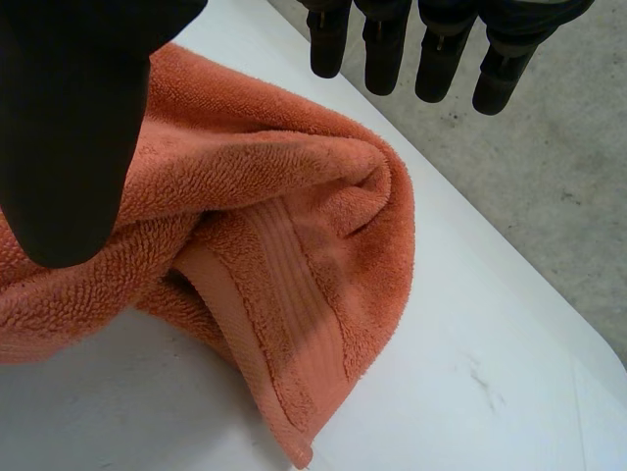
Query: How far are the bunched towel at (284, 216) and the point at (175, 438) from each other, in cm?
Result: 9.6 cm.
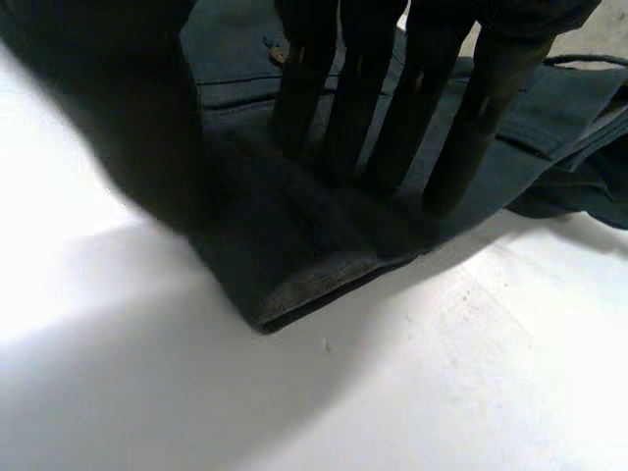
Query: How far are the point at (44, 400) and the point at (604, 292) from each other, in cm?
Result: 28.6 cm.
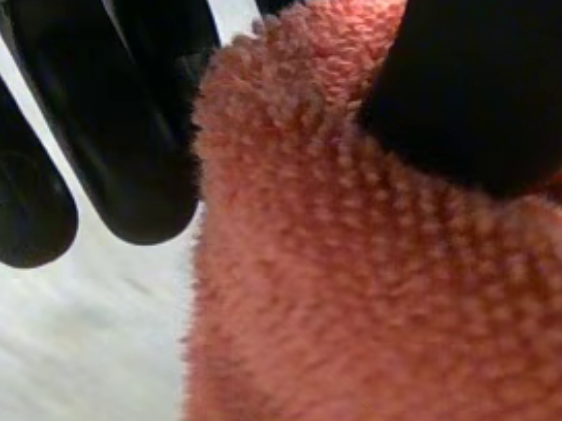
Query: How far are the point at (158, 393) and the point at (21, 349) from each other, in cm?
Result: 13.4 cm.
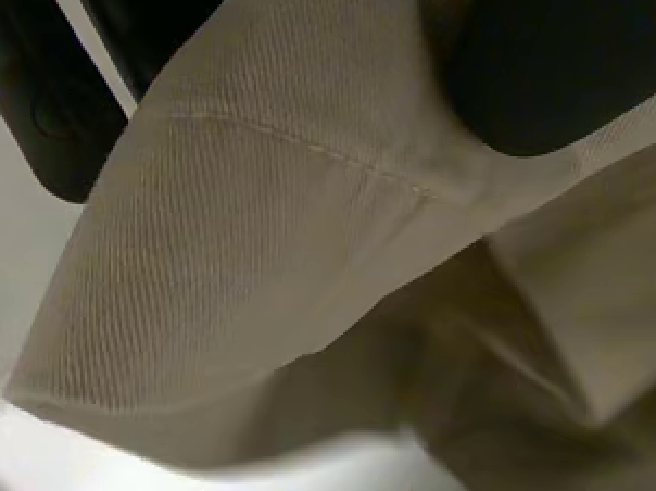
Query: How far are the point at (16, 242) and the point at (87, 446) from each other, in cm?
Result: 18.5 cm.
